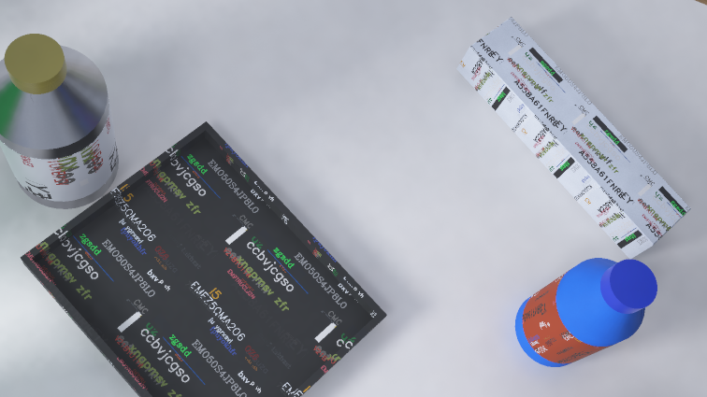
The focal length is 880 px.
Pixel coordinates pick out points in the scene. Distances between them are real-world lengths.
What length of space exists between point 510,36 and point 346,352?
0.884 ft

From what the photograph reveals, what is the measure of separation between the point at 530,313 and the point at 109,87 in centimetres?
33.5

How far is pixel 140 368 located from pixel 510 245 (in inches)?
10.73

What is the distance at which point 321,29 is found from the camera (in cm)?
67.9

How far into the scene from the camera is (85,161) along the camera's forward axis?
1.764 ft

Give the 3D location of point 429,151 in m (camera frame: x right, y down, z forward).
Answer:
(0.057, -0.035, 0.659)

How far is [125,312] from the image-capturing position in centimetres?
57.6

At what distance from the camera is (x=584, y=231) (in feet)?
2.163

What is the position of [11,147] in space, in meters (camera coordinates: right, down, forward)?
(-0.196, -0.029, 0.510)

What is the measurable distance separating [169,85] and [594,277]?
12.86 inches

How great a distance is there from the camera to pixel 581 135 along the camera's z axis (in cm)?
64.5

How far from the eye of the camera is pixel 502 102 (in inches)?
26.20

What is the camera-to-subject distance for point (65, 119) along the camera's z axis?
49.8cm

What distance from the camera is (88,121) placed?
0.508m

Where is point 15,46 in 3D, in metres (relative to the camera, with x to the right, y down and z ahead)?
(-0.180, -0.081, 0.474)

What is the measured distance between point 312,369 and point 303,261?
75 mm

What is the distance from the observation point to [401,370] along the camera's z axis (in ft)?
1.960
